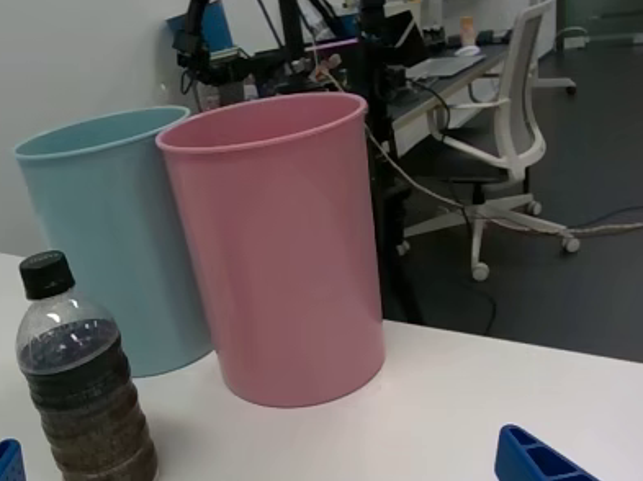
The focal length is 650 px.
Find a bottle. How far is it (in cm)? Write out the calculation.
Pixel: (74, 360)
Endpoints: (31, 395), (128, 363)
Size in the image = sqrt((128 - 31)**2 + (395 - 363)**2) = 102 px
Physical size ~ 6.6 cm
Depth = focal length * physical size / size in the image = 650 * 6.6 / 102 = 42.1 cm
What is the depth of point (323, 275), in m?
0.474
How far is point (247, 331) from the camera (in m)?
0.502
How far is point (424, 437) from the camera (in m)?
0.463
